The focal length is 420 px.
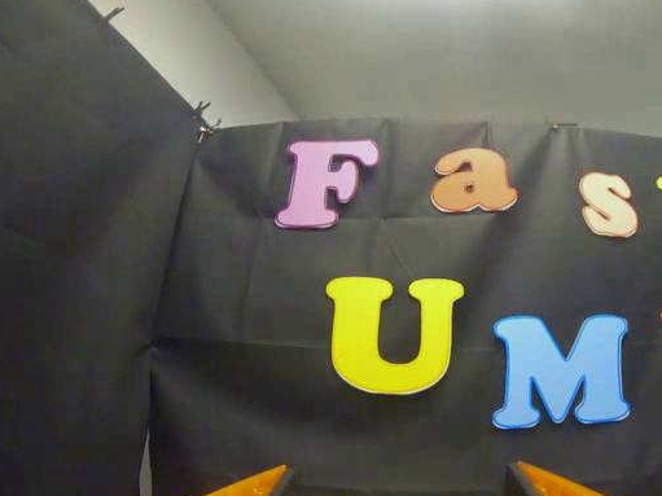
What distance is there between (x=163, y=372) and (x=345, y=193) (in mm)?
704

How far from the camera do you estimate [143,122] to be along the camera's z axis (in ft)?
3.260

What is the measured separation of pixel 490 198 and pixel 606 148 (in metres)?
0.468

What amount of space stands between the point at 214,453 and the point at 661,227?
1332 millimetres

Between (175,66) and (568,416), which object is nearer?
(568,416)

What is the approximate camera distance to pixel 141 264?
0.983 m

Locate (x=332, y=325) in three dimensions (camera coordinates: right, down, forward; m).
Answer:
(0.000, 0.200, 0.929)

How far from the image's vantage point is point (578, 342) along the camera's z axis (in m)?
0.787

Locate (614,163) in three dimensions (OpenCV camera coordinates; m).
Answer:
(0.815, -0.317, 1.005)

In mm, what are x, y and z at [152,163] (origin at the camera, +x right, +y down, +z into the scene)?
(-492, -269, 1039)

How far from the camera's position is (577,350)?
77.8 centimetres

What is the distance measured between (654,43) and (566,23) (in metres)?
0.438

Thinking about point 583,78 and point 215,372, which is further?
point 583,78

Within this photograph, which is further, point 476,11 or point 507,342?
point 476,11

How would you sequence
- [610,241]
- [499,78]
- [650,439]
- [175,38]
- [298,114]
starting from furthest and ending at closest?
[298,114] → [499,78] → [175,38] → [610,241] → [650,439]

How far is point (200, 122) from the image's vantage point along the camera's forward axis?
4.039ft

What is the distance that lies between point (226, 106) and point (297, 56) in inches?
19.14

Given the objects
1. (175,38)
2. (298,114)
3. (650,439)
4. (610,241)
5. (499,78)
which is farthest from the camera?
(298,114)

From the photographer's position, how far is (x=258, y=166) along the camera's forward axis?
3.899ft

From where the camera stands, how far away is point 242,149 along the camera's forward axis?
1.234 m

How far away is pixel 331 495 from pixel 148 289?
71.0cm

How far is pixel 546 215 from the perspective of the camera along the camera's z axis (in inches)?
38.05

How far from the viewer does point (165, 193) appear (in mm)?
1081
